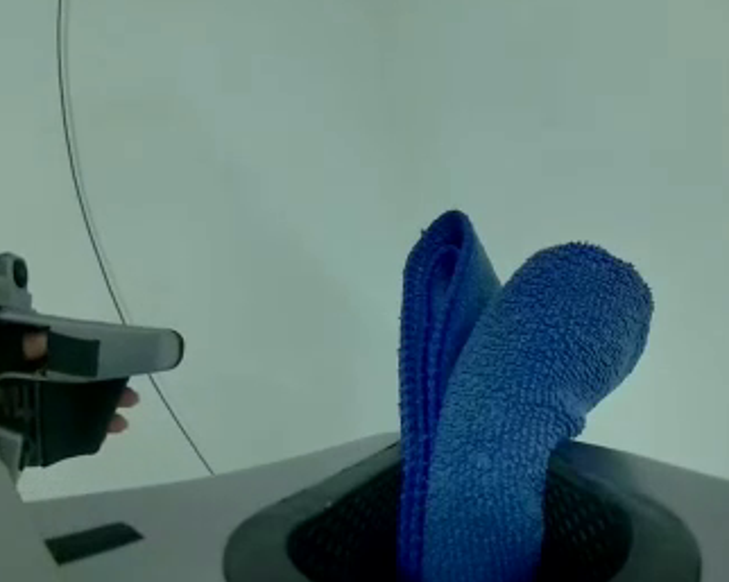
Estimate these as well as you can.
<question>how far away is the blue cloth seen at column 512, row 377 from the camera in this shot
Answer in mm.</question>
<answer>77 millimetres</answer>
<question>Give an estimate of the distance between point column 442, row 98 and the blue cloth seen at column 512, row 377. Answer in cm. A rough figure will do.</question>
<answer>82 centimetres</answer>
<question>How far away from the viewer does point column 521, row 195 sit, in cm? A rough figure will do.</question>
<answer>61 centimetres</answer>
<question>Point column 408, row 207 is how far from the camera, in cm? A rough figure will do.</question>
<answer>91 centimetres</answer>
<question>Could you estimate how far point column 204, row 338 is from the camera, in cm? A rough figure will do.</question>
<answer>76 centimetres</answer>
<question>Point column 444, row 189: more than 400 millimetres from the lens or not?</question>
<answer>yes</answer>
